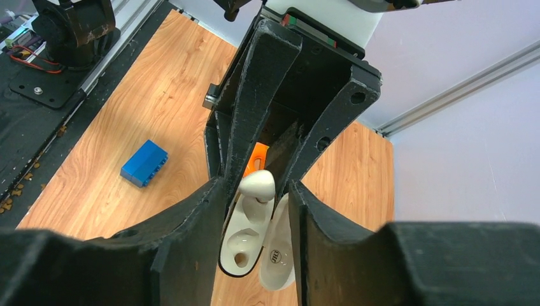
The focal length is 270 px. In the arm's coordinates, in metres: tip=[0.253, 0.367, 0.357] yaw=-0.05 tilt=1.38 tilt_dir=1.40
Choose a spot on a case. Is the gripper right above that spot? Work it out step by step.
Case: at (245, 233)
Where the gripper would land: (256, 184)
Gap right in the picture ≈ -0.002 m
Gap up in the picture ≈ -0.024 m
Picture right, in the arm's axes = (cos(yaw), sin(yaw)) = (cos(-0.05), sin(-0.05)) = (0.999, -0.050)
Picture up, in the arm's axes = (-sin(yaw), cos(yaw)) = (0.050, 0.999)
Move = gap right · picture right + gap up · picture up = -0.002 · (0.999, -0.050) + (-0.024) · (0.050, 0.999) = (-0.003, -0.024) m
Goal = tip + move = (0.253, 0.367) + (-0.003, -0.024) = (0.250, 0.343) m
Distance to move = √((-0.003)² + (-0.024)²) = 0.024 m
Lined up (within 0.02 m)? 0.024 ≥ 0.02, so no
